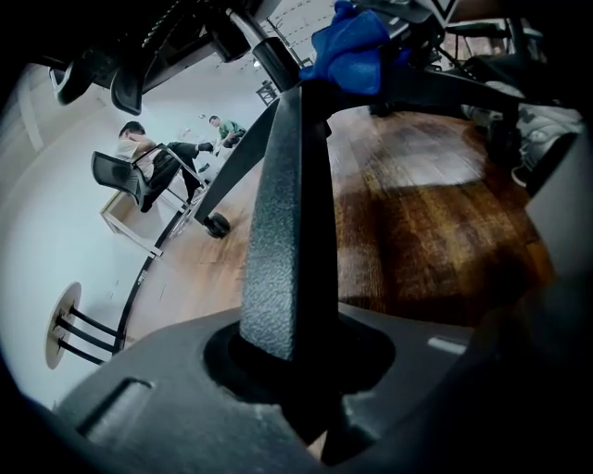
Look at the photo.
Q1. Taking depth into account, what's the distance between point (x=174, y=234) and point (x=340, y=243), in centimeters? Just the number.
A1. 161.0

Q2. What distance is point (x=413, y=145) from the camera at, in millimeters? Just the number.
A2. 192

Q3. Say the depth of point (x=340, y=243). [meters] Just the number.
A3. 0.169

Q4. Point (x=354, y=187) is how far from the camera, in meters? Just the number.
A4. 0.213

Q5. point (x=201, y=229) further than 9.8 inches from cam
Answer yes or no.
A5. Yes.

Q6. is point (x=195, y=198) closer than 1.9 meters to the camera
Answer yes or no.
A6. Yes.

